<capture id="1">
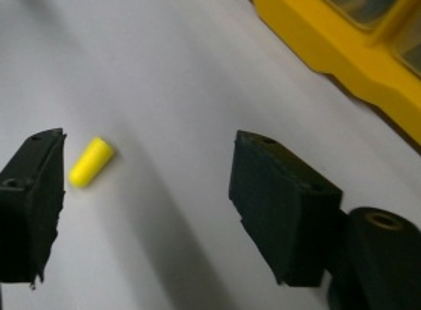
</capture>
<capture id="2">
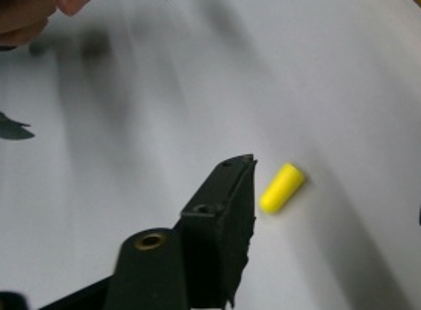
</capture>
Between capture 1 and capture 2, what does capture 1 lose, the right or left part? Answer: Left.
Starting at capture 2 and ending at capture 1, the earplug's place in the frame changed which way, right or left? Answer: Left.
